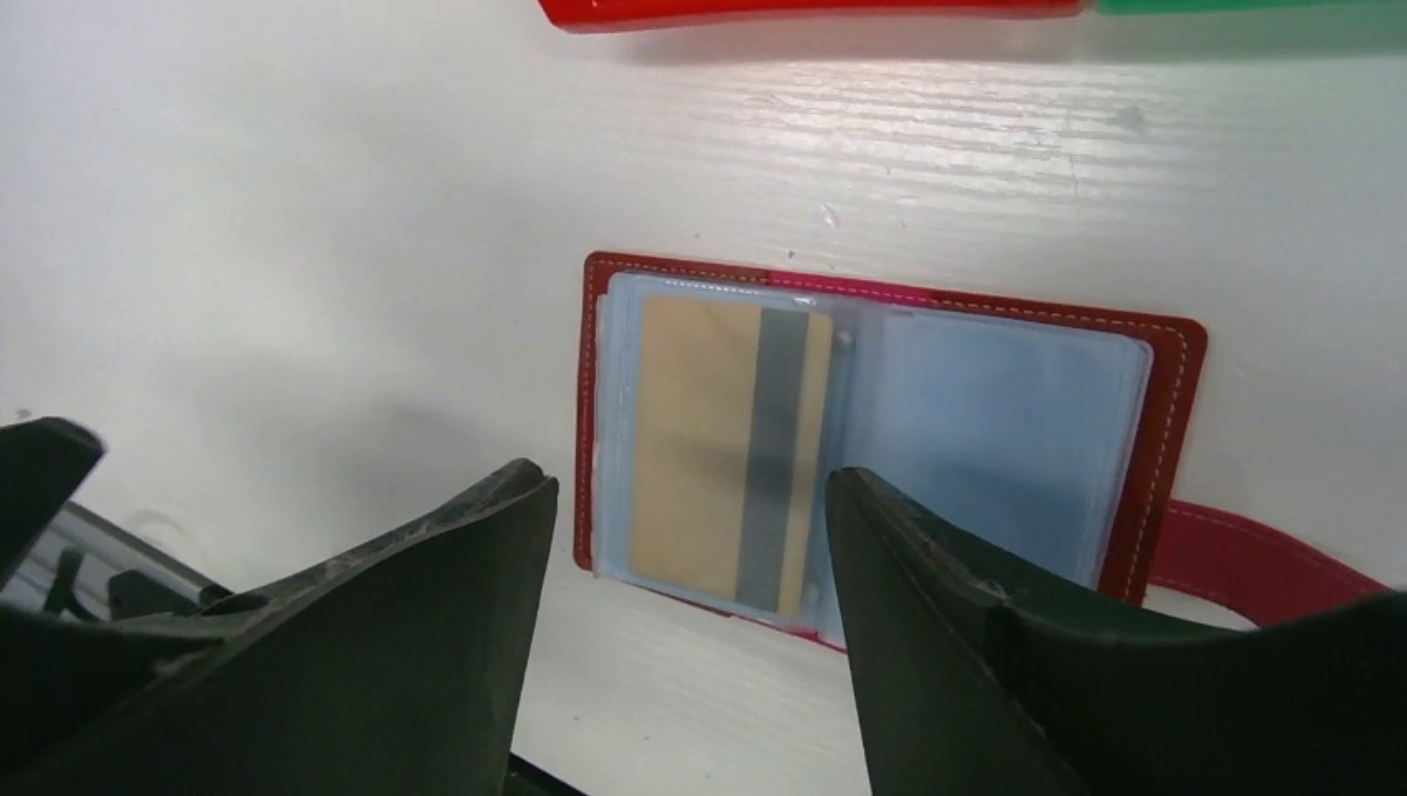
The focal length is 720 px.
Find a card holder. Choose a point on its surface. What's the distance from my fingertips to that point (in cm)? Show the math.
Where the fingertips would meet: at (686, 483), depth ≈ 14.9 cm
Card holder: at (769, 377), depth ≈ 19.5 cm
Forward = object depth − fingertip depth = 19.5 − 14.9 = 4.6 cm
Right of the fingertips ≈ 2.2 cm
Down from the fingertips ≈ -2.3 cm
Distance = √(forward² + right² + down²) = √(4.6² + 2.2² + (-2.3)²) = 5.6 cm
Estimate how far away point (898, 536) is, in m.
0.101
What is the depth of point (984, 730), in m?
0.071
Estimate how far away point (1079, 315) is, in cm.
16.4
